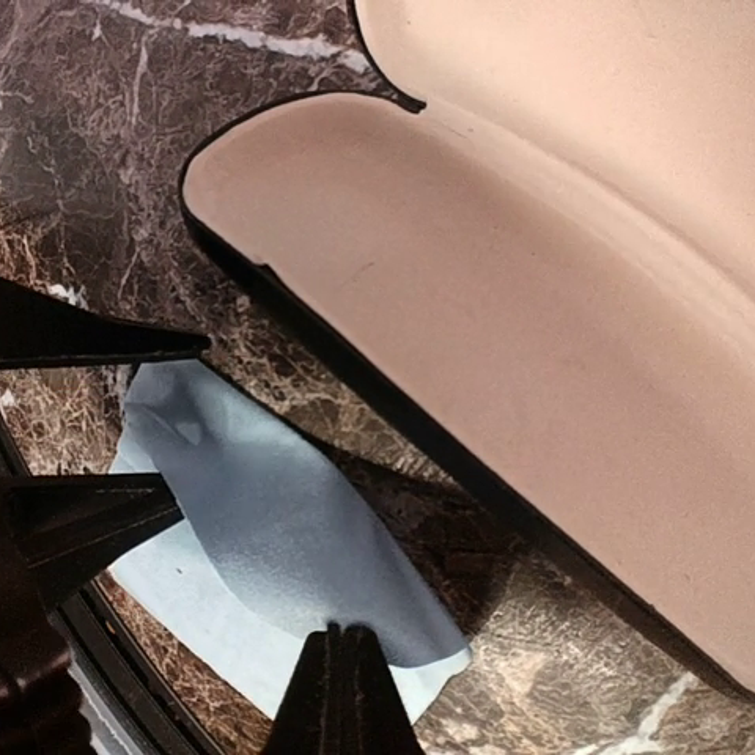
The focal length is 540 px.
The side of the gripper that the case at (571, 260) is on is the right.
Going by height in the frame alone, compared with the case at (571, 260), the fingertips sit lower.
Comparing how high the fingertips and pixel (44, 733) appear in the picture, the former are higher.
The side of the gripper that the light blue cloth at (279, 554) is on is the left.
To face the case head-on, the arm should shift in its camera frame up.
